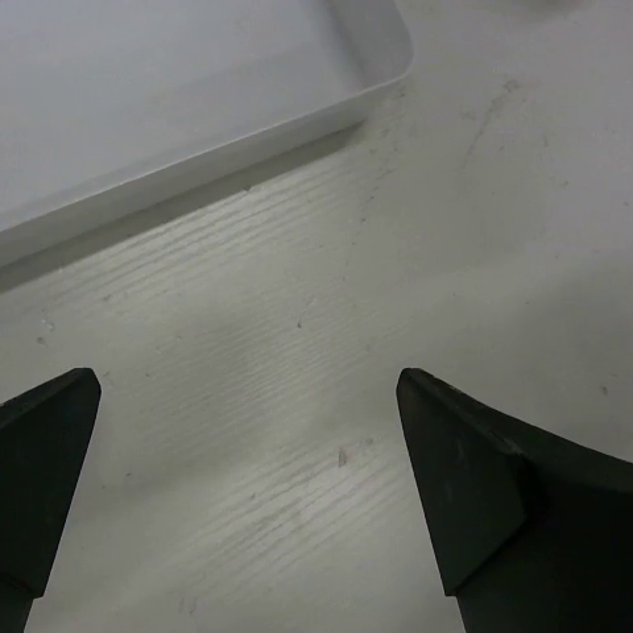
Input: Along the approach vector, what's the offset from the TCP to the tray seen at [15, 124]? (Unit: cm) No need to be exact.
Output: 10 cm
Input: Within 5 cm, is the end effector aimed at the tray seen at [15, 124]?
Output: no
